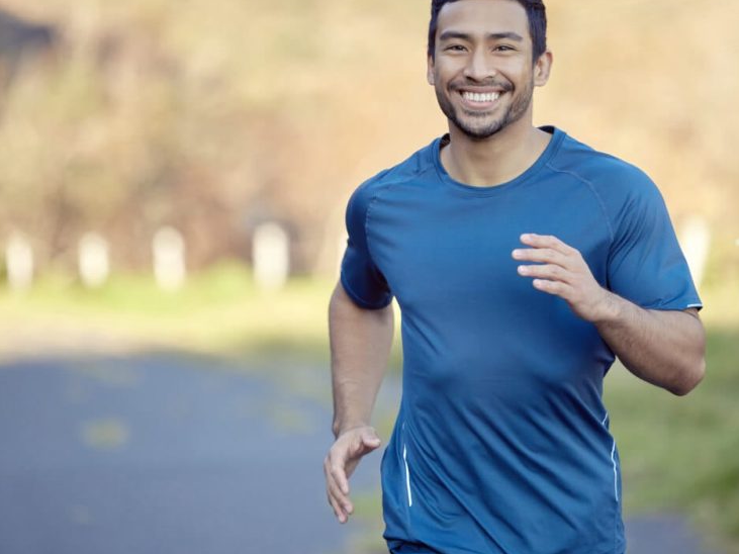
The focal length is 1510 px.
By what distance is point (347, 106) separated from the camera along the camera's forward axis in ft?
94.0

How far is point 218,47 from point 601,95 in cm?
1121

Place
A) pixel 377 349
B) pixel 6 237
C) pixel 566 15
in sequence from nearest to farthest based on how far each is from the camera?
pixel 377 349 → pixel 566 15 → pixel 6 237

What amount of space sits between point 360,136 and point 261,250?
200 inches

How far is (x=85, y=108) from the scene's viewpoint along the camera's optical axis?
28124 millimetres

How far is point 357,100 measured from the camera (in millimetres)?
28442

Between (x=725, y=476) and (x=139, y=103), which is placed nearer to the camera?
(x=725, y=476)

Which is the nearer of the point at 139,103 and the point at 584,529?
the point at 584,529

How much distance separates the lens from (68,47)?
30368 millimetres

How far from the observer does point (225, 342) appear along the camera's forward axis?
1693cm

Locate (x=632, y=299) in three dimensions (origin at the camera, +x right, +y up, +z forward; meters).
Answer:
(0.51, -0.04, 2.93)

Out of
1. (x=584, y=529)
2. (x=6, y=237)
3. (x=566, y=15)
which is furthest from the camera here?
(x=6, y=237)

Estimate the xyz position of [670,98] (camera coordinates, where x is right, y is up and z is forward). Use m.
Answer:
(4.18, 2.48, 20.89)

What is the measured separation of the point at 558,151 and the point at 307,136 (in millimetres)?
26826

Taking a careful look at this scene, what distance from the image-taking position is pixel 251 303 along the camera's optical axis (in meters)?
20.9

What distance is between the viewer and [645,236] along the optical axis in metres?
2.98

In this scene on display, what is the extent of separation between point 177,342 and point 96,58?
15088 millimetres

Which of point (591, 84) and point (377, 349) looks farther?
point (591, 84)

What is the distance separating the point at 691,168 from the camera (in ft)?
62.5

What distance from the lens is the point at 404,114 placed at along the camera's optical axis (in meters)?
27.5

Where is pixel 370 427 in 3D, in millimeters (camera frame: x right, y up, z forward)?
(2, -342, 3432)

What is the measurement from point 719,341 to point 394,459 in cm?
961

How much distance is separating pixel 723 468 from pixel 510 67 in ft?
17.5
